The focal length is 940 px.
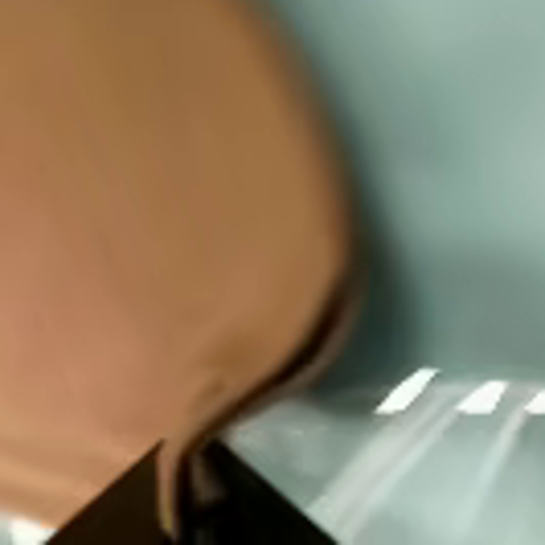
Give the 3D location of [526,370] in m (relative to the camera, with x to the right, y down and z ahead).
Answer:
(0.037, 0.015, 0.143)

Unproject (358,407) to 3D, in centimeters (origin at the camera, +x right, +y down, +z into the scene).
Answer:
(1.6, 2.5, 17.3)

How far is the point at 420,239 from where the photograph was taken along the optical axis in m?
0.141

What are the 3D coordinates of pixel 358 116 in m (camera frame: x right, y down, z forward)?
(0.012, -0.022, 0.134)

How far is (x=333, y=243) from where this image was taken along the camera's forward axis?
148 millimetres

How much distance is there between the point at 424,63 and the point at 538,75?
0.015m

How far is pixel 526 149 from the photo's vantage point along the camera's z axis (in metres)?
0.121

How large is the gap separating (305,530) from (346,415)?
3.2 centimetres

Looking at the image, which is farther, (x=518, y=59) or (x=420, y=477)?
(x=420, y=477)

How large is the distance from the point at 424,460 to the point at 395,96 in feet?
0.237

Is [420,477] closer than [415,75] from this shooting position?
No

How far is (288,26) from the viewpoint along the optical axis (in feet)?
0.433

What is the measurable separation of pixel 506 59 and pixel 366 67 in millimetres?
20

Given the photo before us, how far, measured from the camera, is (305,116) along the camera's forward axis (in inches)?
5.43

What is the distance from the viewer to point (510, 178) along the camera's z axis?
125mm

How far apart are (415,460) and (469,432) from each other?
1.7 cm

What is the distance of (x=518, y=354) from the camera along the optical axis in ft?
0.466

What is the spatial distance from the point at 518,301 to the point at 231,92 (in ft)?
0.168

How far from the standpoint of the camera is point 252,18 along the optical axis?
133 millimetres

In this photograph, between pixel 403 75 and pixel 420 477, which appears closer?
pixel 403 75

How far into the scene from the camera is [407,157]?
133mm
